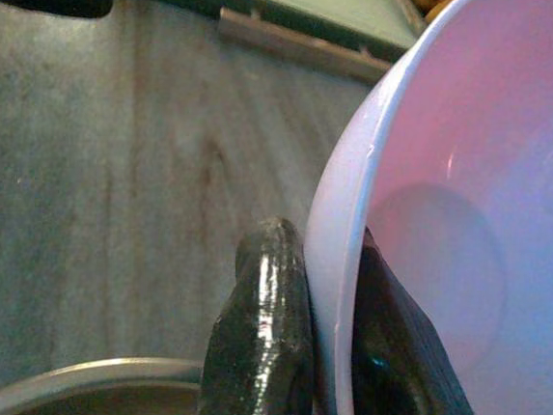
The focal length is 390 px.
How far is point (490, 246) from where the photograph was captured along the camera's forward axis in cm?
14.3

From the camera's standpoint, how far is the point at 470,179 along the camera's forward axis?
13.7cm

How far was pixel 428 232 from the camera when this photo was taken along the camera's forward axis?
0.441 ft

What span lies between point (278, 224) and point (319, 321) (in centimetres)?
2.3

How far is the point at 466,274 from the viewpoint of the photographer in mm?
140

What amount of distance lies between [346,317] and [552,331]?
0.130 m

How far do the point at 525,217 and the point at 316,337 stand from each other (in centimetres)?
11.9

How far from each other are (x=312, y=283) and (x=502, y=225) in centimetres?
10.8

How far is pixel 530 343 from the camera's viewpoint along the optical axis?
0.145m

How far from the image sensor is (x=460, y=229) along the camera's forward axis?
0.140 meters

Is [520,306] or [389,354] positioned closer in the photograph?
[389,354]

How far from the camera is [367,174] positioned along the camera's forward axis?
0.061 metres

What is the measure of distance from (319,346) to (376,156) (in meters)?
0.032

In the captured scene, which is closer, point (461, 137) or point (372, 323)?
point (372, 323)

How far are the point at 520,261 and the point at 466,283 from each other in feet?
0.084

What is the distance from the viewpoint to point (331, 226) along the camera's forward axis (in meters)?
0.068

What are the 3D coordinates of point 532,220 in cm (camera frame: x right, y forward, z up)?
(9.6, 14.5, -0.5)

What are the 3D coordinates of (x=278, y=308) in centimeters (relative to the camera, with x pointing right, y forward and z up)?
(0.0, 6.2, -1.6)

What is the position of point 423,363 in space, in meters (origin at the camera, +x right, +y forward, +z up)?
(0.021, 0.056, -0.023)

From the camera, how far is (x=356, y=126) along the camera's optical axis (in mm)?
73
